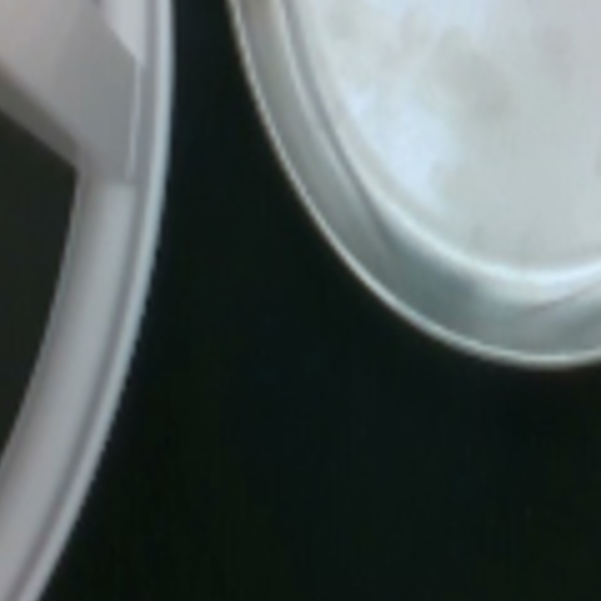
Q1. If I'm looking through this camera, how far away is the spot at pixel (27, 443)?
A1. about 30.0 cm

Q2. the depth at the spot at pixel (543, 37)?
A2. about 31.7 cm

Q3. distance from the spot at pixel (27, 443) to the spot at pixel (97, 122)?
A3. about 6.6 cm

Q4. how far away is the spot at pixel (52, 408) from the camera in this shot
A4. about 29.8 cm

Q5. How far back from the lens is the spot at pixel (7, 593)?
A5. about 30.2 cm

